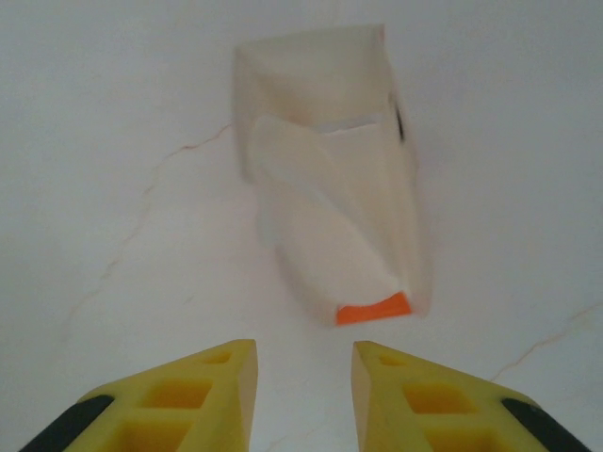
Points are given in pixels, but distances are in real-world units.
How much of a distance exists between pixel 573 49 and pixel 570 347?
0.199m

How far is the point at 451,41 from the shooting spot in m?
0.254

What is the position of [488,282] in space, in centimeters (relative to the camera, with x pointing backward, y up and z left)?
(-24.3, -3.8, -12.5)

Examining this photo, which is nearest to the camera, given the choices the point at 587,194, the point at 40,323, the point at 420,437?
the point at 420,437

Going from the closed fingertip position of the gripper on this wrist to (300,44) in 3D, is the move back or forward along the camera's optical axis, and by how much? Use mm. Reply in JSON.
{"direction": "forward", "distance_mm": 50}

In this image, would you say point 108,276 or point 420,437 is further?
point 108,276

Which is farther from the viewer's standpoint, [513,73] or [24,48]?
[24,48]

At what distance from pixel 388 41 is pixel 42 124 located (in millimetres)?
259

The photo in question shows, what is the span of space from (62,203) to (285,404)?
0.699 feet

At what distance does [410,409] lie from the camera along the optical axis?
6.1 centimetres

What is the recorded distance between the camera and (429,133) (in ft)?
0.825

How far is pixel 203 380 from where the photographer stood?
0.231 ft

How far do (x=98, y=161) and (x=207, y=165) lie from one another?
8.2 cm

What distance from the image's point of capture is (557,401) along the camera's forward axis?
0.772ft

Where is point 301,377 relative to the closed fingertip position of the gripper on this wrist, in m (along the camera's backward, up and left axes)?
(-0.154, -0.068, 0.000)

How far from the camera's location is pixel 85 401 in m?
0.062

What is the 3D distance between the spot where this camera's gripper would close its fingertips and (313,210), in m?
0.074

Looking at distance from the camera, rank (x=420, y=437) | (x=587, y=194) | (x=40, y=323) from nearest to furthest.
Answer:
(x=420, y=437) < (x=587, y=194) < (x=40, y=323)

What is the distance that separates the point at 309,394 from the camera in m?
0.246

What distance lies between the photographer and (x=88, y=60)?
27.3 centimetres

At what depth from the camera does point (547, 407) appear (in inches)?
9.27

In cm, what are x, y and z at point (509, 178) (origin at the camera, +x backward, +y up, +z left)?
(-24.6, 3.2, -14.0)

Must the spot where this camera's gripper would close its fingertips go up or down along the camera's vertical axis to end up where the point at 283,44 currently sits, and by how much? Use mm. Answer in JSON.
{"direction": "up", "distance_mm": 104}

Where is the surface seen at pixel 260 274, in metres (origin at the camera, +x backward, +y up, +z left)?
(-0.254, -0.033, 0.027)

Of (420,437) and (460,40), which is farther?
(460,40)

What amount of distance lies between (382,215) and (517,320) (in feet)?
0.366

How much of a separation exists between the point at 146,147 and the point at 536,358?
0.301 meters
